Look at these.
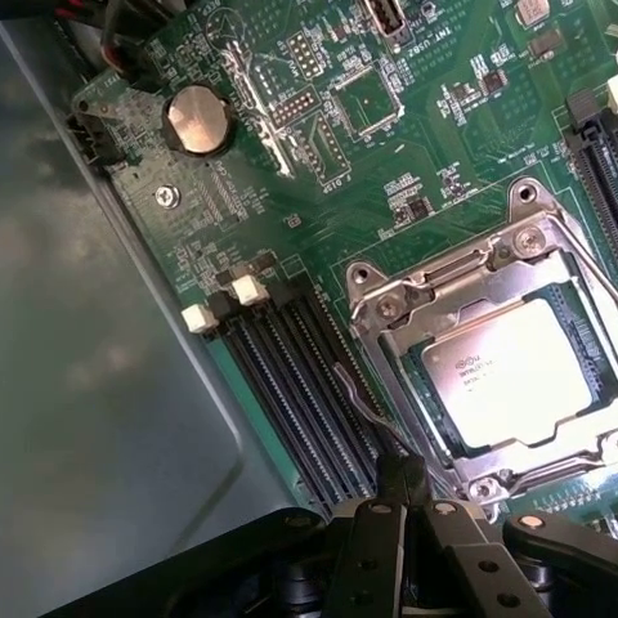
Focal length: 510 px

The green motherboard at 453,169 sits 15.2cm from the camera.
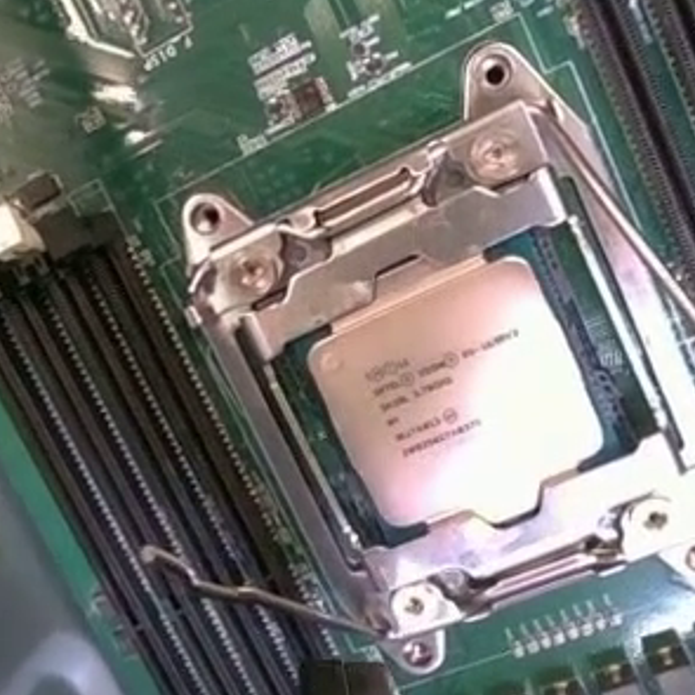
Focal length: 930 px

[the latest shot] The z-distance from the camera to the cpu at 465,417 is 16.5cm.
